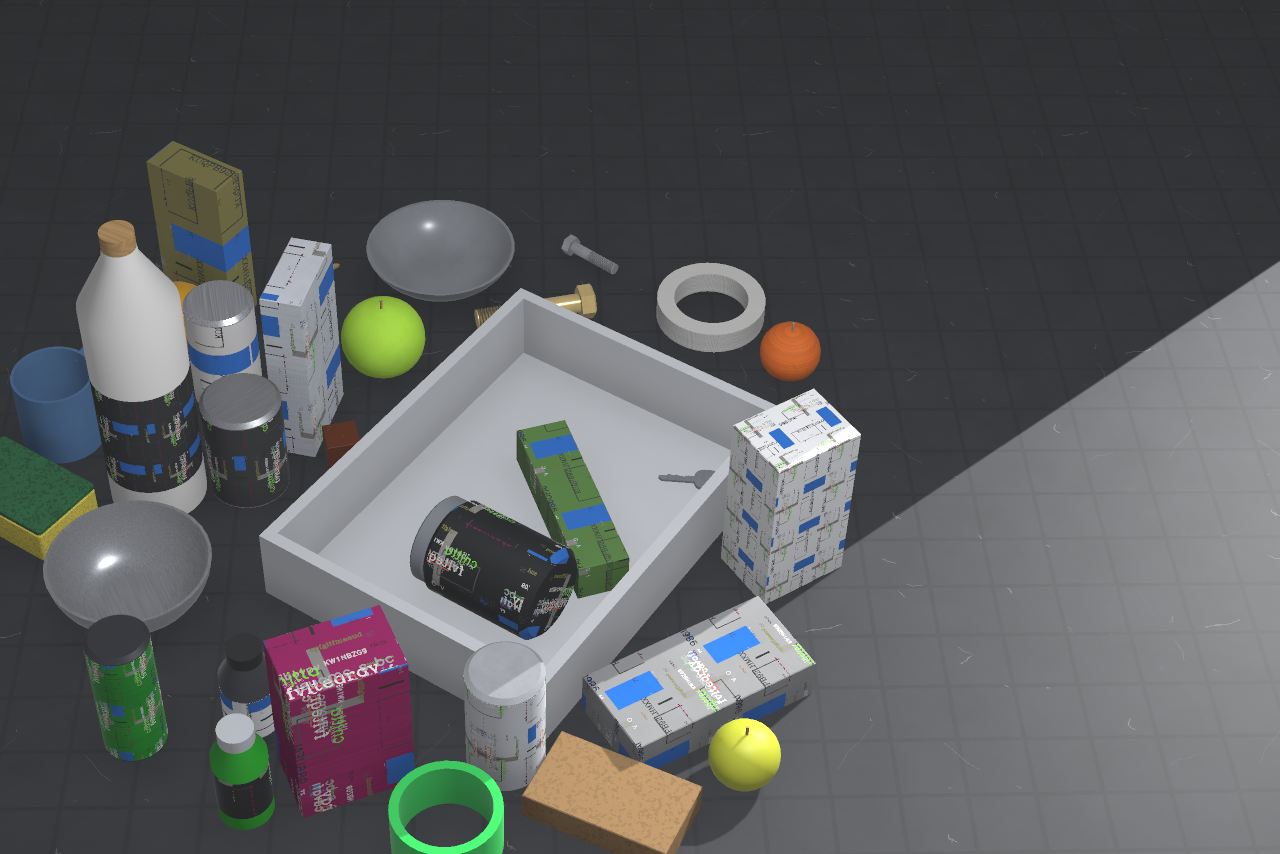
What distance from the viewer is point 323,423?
2.104 metres

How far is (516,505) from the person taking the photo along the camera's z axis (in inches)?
80.99

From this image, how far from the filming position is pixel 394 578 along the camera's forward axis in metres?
1.988

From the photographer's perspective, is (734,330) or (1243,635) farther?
(734,330)

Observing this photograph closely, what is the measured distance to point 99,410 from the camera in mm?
1949

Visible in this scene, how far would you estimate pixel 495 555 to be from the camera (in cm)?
189.8

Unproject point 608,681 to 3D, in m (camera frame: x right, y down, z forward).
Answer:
(-0.027, 0.215, 1.862)

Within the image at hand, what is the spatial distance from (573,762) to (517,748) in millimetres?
56

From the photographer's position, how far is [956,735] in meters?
1.888

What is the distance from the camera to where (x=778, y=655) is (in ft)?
6.197

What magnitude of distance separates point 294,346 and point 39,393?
283mm

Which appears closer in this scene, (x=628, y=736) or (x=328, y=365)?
(x=628, y=736)

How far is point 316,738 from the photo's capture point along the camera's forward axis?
5.709 ft

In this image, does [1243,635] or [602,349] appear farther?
[602,349]

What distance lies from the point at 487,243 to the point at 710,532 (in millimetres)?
465

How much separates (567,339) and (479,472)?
0.550ft

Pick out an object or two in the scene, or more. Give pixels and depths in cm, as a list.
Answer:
- jar (493, 566): 189.5 cm
- box (340, 709): 172.8 cm

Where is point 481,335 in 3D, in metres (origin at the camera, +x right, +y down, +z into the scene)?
(-0.152, -0.088, 2.116)
